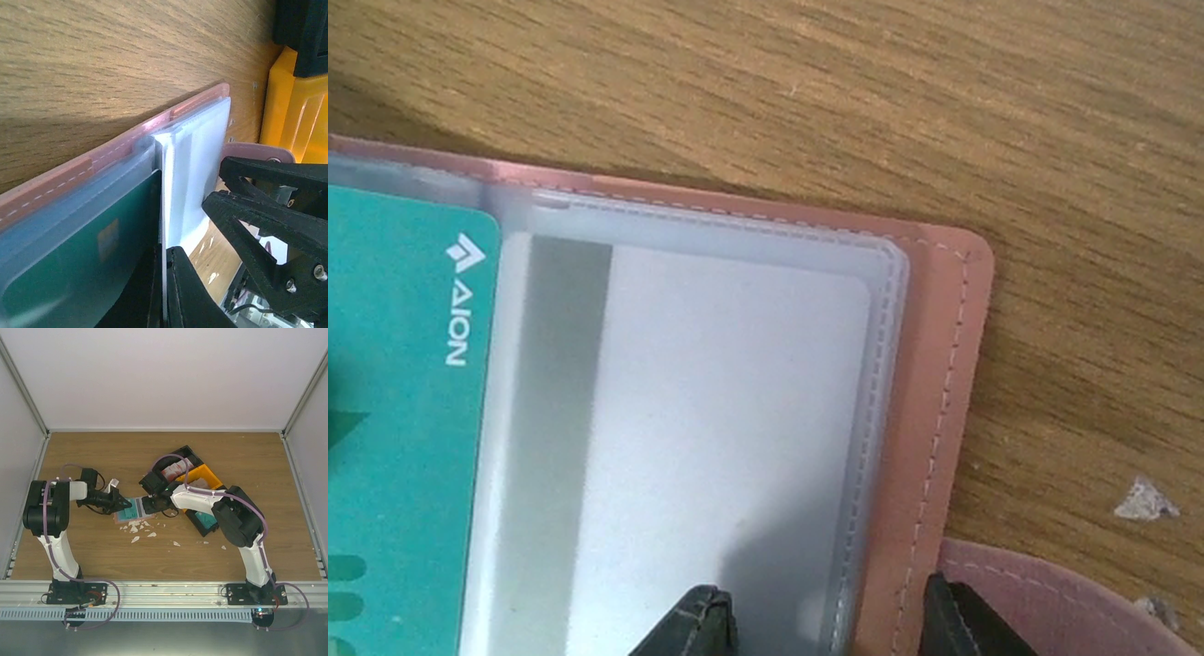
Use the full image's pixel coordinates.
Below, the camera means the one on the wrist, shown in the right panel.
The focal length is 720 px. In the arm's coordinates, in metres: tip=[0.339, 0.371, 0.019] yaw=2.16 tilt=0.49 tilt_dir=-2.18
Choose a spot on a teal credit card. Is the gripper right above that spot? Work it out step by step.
Teal credit card: pixel (368, 394)
Spot straight below the gripper: (833, 623)
Gap right in the image ≈ -0.061 m
Gap up in the image ≈ 0.031 m
Image right, in the arm's axes = (cos(yaw), sin(yaw)) = (cos(2.16), sin(2.16)) = (-0.556, 0.831)
Image up, in the arm's axes = (-sin(yaw), cos(yaw)) = (-0.831, -0.556)
Move = gap right × image right + gap up × image up = -0.061 × (-0.556, 0.831) + 0.031 × (-0.831, -0.556) = (0.008, -0.068) m
Target = tip + move = (0.339, 0.371) + (0.008, -0.068) = (0.347, 0.303) m
Distance to move = √(0.008² + (-0.068)²) = 0.068 m
Lined up (within 0.02 m)? 0.068 ≥ 0.02, so no
